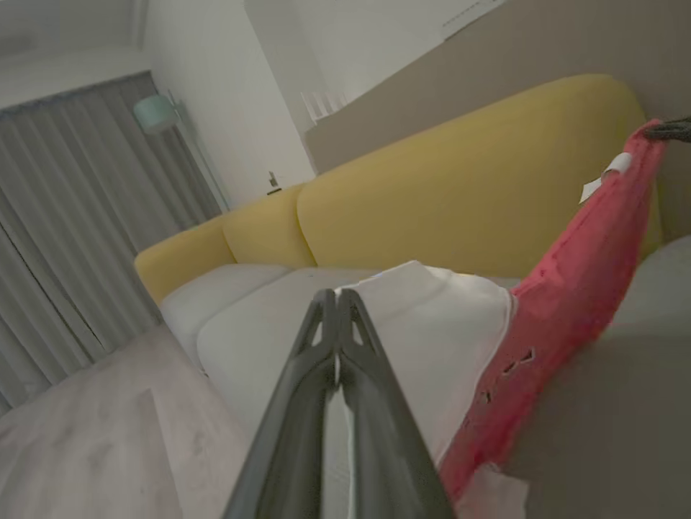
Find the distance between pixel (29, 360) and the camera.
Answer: Approximately 260.9 cm
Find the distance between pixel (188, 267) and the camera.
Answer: Approximately 243.5 cm
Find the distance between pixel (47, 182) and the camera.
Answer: Approximately 269.7 cm
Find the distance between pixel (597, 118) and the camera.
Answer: Approximately 60.9 cm
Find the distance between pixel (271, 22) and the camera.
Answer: Approximately 166.2 cm
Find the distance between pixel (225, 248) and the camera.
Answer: Approximately 254.0 cm
